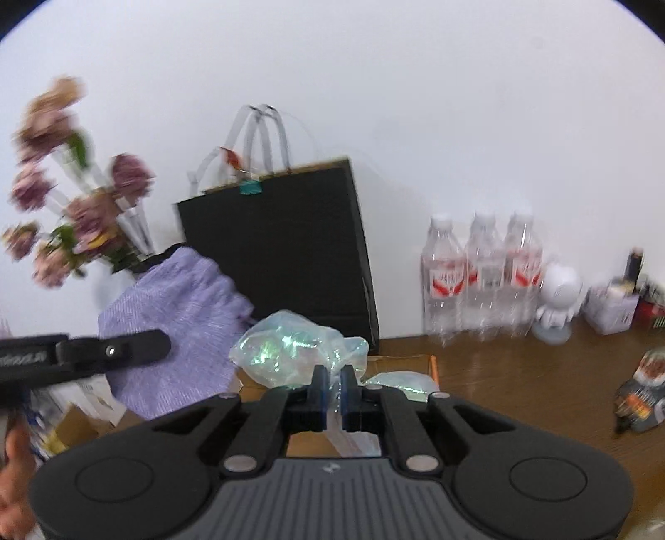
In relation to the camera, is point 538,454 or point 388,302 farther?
point 388,302

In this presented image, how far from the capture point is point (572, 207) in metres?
0.39

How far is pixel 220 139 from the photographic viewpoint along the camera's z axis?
1.353ft

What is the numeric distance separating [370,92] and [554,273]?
0.39 metres

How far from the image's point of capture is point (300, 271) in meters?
0.40

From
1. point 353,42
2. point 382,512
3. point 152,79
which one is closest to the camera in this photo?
point 382,512

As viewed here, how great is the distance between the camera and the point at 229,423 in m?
0.08

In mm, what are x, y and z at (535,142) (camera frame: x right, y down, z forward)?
(304, -239, 349)

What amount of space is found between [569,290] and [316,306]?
1.348 feet

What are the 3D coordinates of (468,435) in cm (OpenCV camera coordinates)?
(3.2, 3.2, 6.3)

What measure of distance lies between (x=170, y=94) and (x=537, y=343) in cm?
73.0

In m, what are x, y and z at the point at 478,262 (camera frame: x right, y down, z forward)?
(0.216, -0.056, 0.425)

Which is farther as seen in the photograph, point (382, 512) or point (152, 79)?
point (152, 79)

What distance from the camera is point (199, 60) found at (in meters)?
0.34

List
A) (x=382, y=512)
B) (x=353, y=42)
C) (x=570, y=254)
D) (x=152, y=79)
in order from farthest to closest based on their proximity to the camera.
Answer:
(x=570, y=254) → (x=152, y=79) → (x=353, y=42) → (x=382, y=512)

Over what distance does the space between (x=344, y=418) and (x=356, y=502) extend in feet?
0.15

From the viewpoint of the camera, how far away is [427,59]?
31.3 centimetres

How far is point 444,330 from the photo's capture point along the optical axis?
1.642 feet

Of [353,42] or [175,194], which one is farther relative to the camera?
[175,194]

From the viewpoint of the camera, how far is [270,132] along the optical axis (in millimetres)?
403

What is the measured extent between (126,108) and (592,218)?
2.819ft

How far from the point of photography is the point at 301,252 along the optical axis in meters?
0.38

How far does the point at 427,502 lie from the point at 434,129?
1.467 feet
